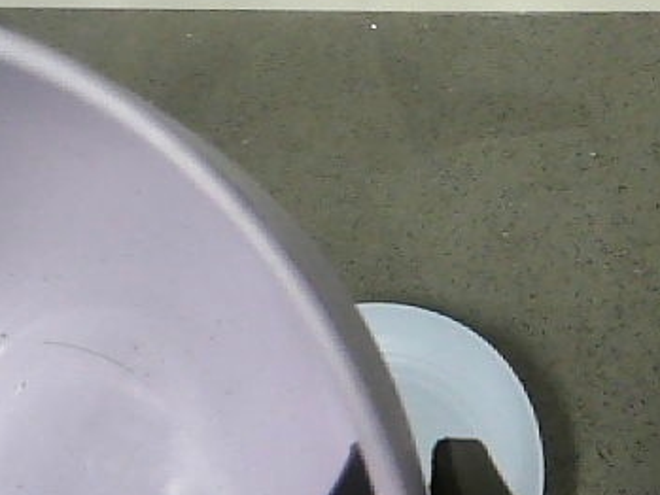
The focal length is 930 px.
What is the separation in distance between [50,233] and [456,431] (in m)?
0.377

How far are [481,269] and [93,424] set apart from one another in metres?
0.430

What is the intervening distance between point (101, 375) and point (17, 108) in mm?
47

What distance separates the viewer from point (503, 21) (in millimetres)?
709

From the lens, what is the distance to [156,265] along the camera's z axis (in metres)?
0.138

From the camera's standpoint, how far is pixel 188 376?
0.146 m

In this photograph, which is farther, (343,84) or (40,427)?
(343,84)

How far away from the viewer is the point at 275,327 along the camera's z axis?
13.0cm

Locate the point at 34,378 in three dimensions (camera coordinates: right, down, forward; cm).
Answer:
(-4.7, 2.2, 15.8)

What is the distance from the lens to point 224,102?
0.768 metres

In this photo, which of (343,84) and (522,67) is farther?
(343,84)

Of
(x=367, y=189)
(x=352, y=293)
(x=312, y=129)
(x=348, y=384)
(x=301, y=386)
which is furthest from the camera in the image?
(x=312, y=129)

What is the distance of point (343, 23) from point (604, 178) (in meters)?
0.295

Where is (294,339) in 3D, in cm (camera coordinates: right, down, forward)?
(-0.5, 1.3, 12.8)

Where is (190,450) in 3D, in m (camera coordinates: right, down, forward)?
(-0.022, 0.033, 0.151)

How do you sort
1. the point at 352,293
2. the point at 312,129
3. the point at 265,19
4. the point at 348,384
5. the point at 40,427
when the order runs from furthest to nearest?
1. the point at 265,19
2. the point at 312,129
3. the point at 352,293
4. the point at 40,427
5. the point at 348,384

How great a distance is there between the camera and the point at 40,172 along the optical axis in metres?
0.134

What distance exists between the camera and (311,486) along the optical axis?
0.438ft

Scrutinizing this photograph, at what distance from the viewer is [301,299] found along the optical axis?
10.2 centimetres

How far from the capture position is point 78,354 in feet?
0.505

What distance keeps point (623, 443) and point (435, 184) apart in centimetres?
23.1

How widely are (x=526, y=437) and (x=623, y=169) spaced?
208 mm

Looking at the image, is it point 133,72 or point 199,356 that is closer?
point 199,356
